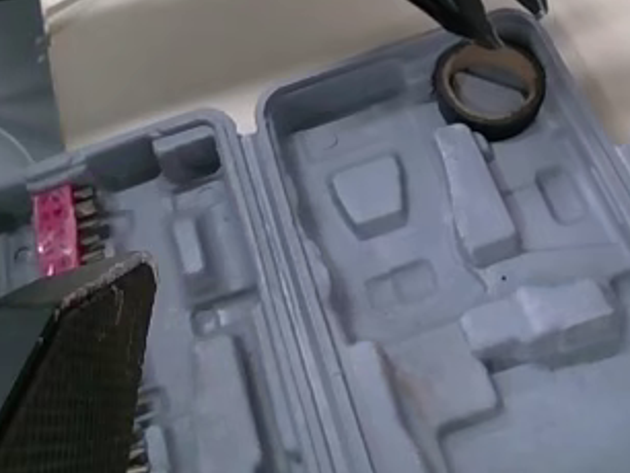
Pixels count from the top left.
Looking through the camera, the tape roll located at (491, 107) is about 314 mm away.
The camera sees pixel (563, 147) at a depth of 301 mm.
Between pixel (221, 317) and pixel (62, 42), the more distant from the lens is pixel (62, 42).
The distance between the lens and pixel (519, 202) is 296 mm.
The distance between the camera and pixel (171, 196) comes out to 331 mm.
